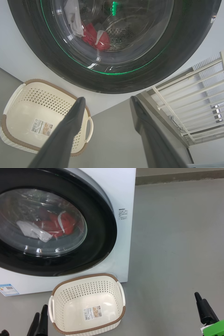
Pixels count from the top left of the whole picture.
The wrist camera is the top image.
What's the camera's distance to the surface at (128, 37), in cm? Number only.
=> 40.7
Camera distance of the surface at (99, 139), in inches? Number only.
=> 26.3
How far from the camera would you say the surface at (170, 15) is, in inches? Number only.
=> 11.4
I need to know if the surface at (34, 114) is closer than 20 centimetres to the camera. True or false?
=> false
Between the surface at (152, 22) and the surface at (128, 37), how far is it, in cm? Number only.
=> 9.4
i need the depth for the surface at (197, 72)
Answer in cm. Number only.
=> 129.3
